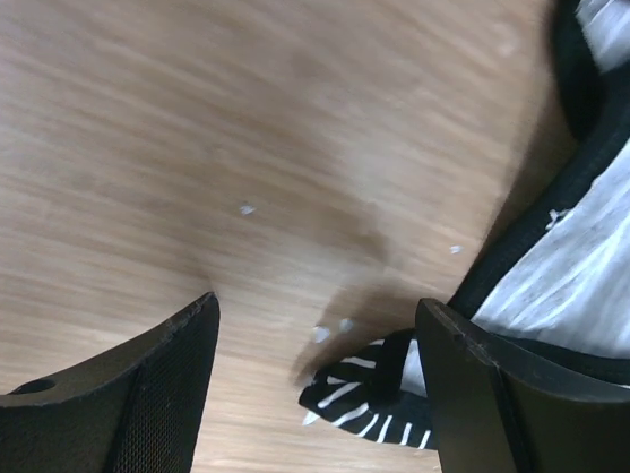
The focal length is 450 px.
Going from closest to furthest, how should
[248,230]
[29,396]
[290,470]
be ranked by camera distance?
[29,396], [248,230], [290,470]

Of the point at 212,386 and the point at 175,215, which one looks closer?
the point at 175,215

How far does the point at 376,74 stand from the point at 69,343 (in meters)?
0.130

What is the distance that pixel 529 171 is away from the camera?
16.3 cm

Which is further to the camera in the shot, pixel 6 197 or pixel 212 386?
pixel 212 386

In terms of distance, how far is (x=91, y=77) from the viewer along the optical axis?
4.56 inches

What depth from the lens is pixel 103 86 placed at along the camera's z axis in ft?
0.385

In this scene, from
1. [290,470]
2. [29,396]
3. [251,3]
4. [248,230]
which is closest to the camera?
[29,396]

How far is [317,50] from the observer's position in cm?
12.7

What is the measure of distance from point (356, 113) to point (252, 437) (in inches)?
5.43

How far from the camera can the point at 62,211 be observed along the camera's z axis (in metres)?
0.128

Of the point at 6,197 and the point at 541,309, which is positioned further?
the point at 541,309

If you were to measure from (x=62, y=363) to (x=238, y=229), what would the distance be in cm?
7.4

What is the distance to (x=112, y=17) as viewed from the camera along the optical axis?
111mm

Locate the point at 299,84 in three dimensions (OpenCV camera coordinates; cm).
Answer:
(-0.4, -4.4, 12.9)

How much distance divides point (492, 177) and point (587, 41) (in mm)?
51

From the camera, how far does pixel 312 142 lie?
138mm

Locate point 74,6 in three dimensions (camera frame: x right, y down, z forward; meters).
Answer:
(-0.057, -0.055, 0.109)

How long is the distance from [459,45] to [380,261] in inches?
3.00

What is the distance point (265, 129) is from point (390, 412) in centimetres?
11.9

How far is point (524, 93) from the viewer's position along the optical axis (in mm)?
149

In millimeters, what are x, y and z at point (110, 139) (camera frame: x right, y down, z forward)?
(-56, -26, 123)

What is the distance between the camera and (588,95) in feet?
0.494
